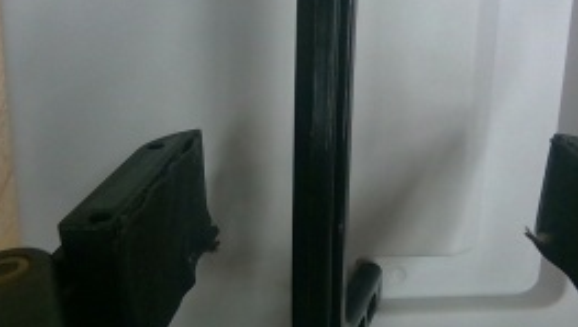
Question: Estimate the camera's range to the surface at <488, 148>.
A) 8 centimetres B) 13 centimetres
Answer: B)

Question: Out of the surface at <23, 284> and the surface at <568, 31>, which one is the farther away?
A) the surface at <568, 31> B) the surface at <23, 284>
Answer: A)

Question: which one is more distant the surface at <16, 262> or the surface at <453, 104>
A) the surface at <453, 104> B) the surface at <16, 262>
Answer: A)

Question: Let me know the depth of the surface at <99, 84>.
A) 13 centimetres B) 20 centimetres
Answer: A)

